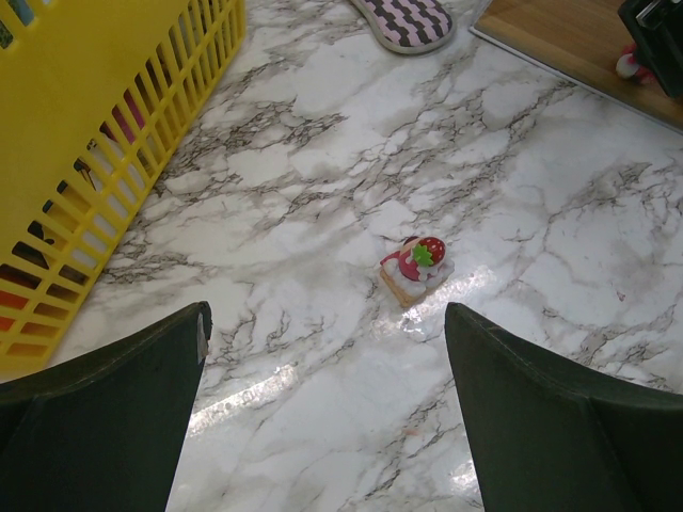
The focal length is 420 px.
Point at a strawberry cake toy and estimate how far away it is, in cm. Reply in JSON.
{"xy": [418, 267], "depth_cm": 30.7}
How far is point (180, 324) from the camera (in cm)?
12.4
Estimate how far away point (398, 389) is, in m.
0.33
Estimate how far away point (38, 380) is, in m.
0.08
